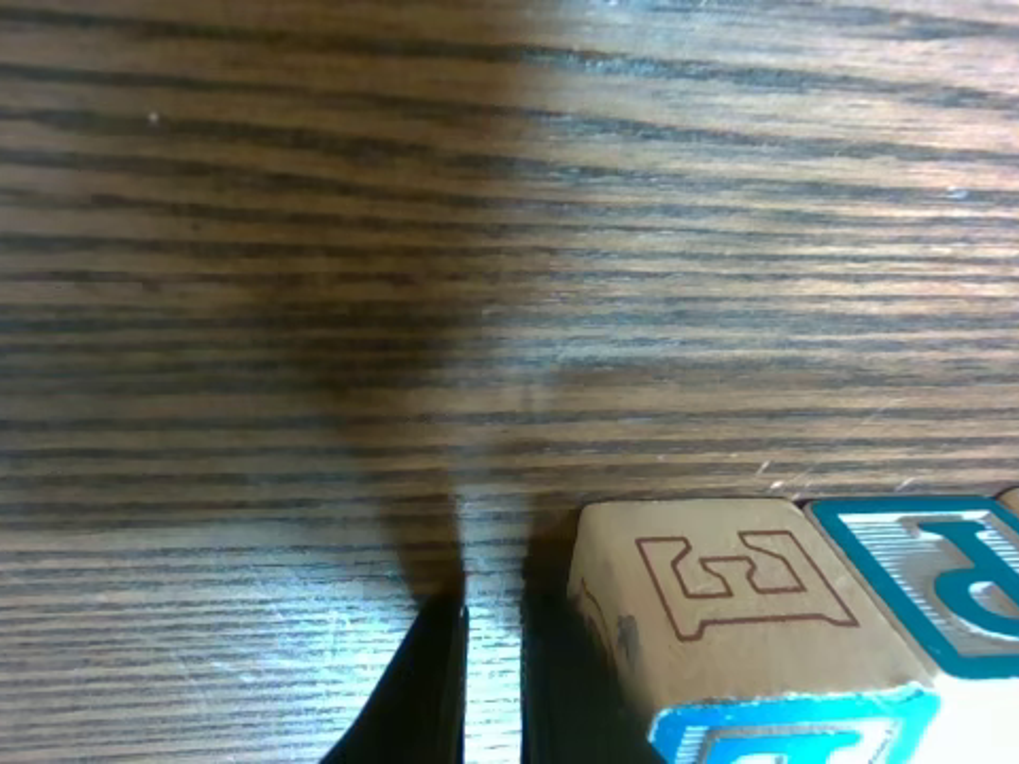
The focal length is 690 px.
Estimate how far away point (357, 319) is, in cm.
7.3
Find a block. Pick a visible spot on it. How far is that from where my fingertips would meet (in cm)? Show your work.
Where the fingertips would meet: at (477, 627), depth ≈ 9.5 cm
Block: at (771, 675), depth ≈ 6.7 cm
Forward = object depth - fingertip depth = 6.7 - 9.5 = -2.8 cm
Right of the fingertips ≈ 2.9 cm
Down from the fingertips ≈ -0.5 cm
Distance = √(forward² + right² + down²) = √((-2.8)² + 2.9² + (-0.5)²) = 4.1 cm
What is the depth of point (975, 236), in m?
0.077
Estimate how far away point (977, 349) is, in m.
0.084
